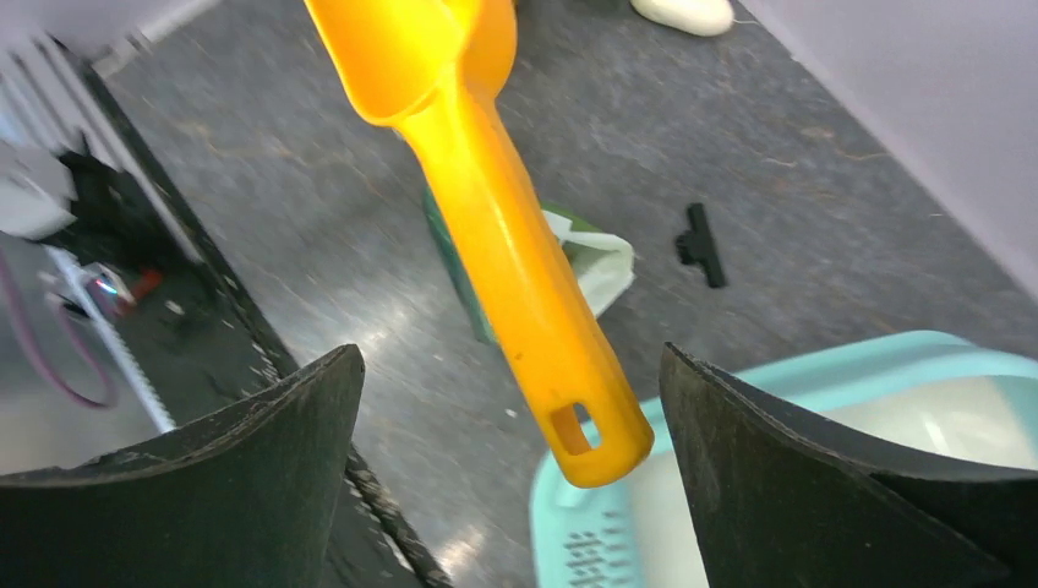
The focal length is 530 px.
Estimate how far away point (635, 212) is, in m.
0.616
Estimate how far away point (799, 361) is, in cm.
48.6
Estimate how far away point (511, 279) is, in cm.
13.4
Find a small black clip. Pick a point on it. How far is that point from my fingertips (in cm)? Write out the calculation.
Where the fingertips would meet: pixel (509, 357), depth ≈ 14.9 cm
Small black clip: pixel (697, 248), depth ≈ 59.4 cm
Forward = object depth - fingertip depth = 59.4 - 14.9 = 44.5 cm
Right of the fingertips ≈ 20.5 cm
Down from the fingertips ≈ -7.1 cm
Straight-line distance = √(forward² + right² + down²) = √(44.5² + 20.5² + (-7.1)²) = 49.5 cm
